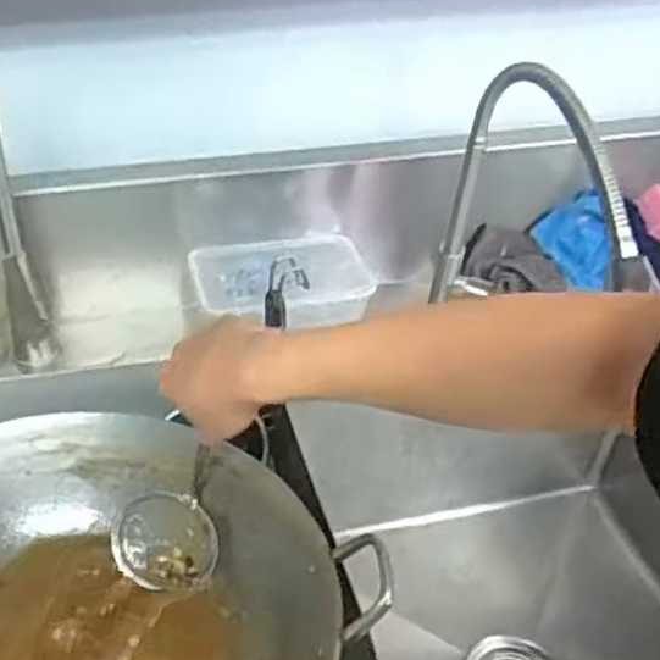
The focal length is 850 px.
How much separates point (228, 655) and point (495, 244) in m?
0.553

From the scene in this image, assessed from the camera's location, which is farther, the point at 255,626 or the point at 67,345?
the point at 67,345

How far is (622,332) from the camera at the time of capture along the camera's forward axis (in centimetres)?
46.0

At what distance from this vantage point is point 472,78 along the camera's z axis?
956 mm

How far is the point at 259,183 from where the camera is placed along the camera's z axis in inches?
34.71

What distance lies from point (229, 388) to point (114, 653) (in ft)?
0.938

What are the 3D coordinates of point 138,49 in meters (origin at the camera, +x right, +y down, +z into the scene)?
(-0.184, -0.259, 0.838)

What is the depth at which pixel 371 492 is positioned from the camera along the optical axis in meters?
1.058

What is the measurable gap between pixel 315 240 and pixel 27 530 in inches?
15.87

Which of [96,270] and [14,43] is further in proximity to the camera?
[96,270]

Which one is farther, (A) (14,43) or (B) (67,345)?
(B) (67,345)

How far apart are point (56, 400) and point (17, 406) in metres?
0.039

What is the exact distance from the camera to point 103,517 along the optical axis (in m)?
0.753

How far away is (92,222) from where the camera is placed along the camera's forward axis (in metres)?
0.871

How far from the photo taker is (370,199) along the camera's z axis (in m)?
0.923

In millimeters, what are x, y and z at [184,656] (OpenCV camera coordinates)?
(-120, 270, 663)

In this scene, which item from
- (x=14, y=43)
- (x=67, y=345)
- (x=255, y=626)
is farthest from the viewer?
(x=67, y=345)

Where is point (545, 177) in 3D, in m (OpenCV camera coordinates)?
(0.222, -0.152, 0.949)

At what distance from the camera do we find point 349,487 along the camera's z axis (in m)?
1.053

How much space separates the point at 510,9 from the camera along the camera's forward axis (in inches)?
35.84

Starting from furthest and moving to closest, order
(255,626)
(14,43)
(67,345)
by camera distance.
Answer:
(67,345)
(14,43)
(255,626)

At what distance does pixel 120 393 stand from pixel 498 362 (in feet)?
1.607

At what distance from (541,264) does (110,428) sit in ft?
1.654
